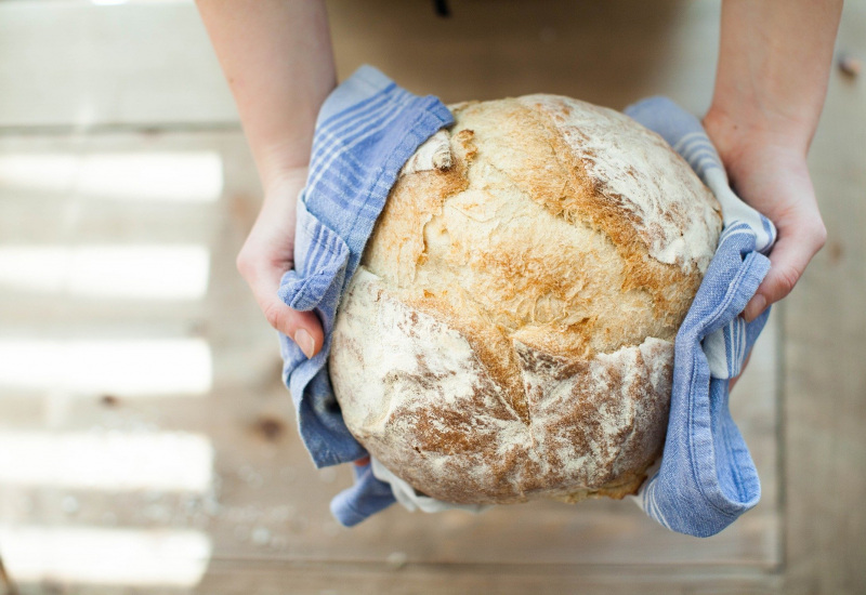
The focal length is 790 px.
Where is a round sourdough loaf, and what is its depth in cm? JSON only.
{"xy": [524, 303], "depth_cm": 42.5}
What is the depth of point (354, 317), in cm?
45.3
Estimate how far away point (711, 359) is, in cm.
45.0
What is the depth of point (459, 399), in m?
0.43
